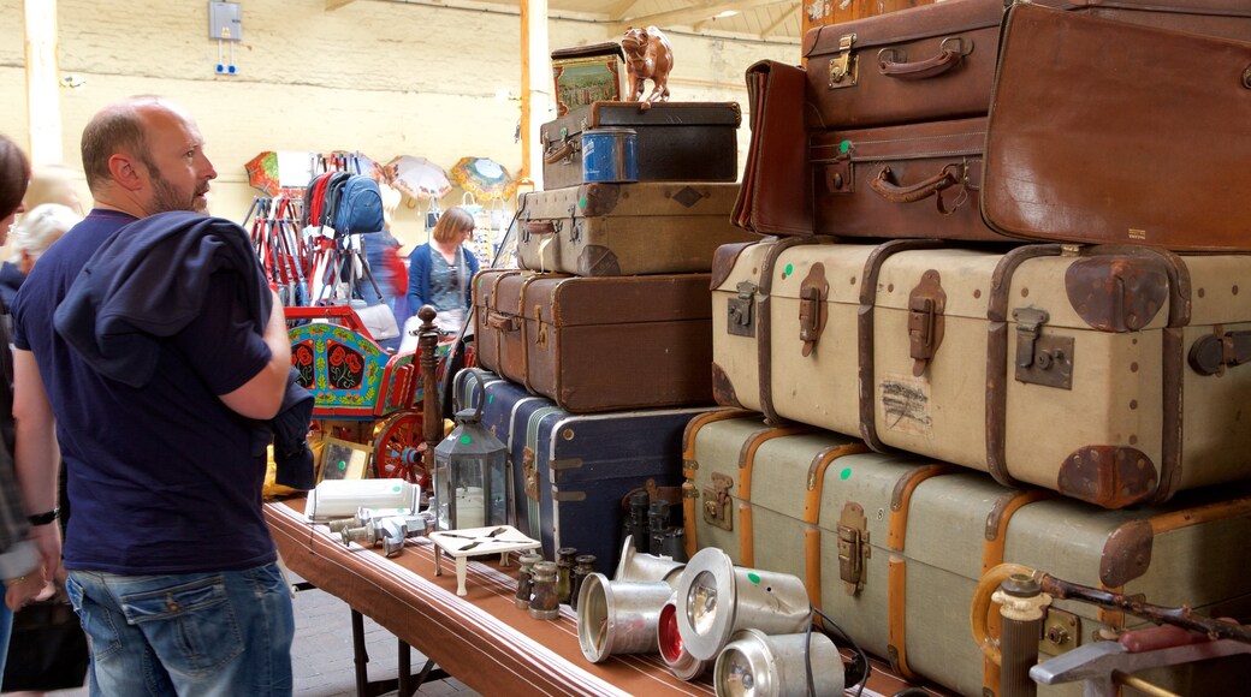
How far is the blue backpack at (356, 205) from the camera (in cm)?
641.0
